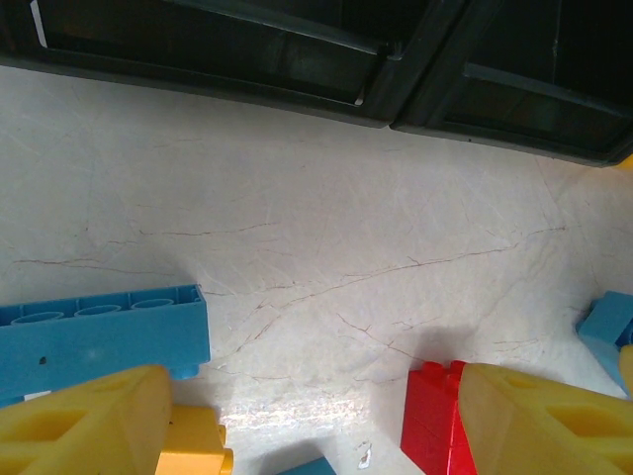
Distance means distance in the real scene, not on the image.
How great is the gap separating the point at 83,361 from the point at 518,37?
0.751ft

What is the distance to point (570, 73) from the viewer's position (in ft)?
0.65

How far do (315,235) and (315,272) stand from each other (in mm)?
16

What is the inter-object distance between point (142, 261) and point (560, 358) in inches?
8.84

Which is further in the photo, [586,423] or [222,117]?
[222,117]

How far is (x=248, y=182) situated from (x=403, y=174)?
0.07m

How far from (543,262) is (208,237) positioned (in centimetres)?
17.7

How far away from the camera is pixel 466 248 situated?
190mm

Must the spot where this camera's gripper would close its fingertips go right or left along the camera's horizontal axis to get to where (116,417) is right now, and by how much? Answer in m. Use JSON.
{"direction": "left", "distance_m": 0.036}

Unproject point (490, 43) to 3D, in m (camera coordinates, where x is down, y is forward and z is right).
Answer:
(-0.094, 0.184, 0.086)

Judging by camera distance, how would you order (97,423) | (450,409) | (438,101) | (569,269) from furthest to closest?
1. (569,269)
2. (450,409)
3. (438,101)
4. (97,423)

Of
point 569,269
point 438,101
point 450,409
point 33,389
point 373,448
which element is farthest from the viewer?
point 569,269

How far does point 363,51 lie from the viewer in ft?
0.38

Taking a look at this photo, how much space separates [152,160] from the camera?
0.452 feet

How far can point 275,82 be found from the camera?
0.388ft

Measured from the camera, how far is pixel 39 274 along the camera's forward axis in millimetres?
128

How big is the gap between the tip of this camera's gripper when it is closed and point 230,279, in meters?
0.07

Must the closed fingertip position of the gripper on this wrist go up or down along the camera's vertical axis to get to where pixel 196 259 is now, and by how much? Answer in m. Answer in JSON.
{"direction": "up", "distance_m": 0.027}

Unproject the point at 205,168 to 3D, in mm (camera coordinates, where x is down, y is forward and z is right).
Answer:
(-26, 144, -39)

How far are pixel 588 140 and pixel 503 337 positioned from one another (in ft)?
0.34

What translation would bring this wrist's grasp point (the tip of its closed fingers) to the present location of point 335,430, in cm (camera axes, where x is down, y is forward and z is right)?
(4.9, 7.7, 1.0)

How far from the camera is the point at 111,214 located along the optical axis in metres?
0.13

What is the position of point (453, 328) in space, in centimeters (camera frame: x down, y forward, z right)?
(4.4, 19.0, 7.0)

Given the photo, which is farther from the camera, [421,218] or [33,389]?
[421,218]

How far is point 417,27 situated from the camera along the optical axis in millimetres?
110

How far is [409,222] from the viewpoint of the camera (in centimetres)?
17.7

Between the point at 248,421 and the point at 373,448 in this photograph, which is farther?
the point at 373,448
